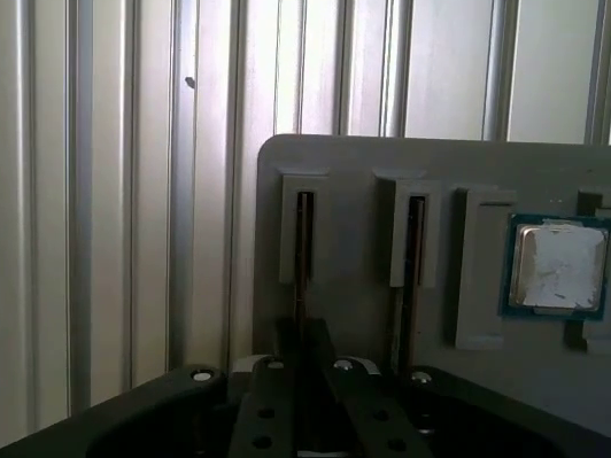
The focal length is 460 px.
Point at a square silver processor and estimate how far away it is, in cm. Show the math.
Position in the image: (559, 255)
Opposite edges: (513, 262), (603, 272)
Size in the image = √((603 - 513)² + (272 - 262)²) = 91 px
Actual size ≈ 3.1 cm
Distance = focal length · actual size / size in the image = 460 · 3.1 / 91 = 15.7 cm
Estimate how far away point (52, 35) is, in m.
0.168
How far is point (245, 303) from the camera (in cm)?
17.6
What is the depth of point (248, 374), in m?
0.116
